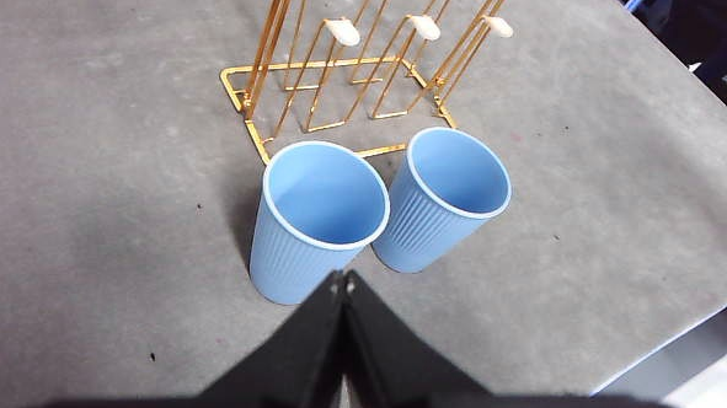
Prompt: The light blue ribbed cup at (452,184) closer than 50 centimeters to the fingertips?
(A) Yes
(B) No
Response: (A) Yes

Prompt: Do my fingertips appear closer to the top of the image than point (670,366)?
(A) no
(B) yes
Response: (B) yes

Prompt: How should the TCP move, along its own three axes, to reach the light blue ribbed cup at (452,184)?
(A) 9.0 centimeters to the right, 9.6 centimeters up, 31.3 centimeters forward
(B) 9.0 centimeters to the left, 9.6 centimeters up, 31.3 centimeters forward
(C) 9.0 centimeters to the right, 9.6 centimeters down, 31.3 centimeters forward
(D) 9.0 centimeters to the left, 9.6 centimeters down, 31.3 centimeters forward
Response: (C) 9.0 centimeters to the right, 9.6 centimeters down, 31.3 centimeters forward

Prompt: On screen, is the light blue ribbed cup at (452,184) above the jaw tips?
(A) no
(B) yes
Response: (B) yes

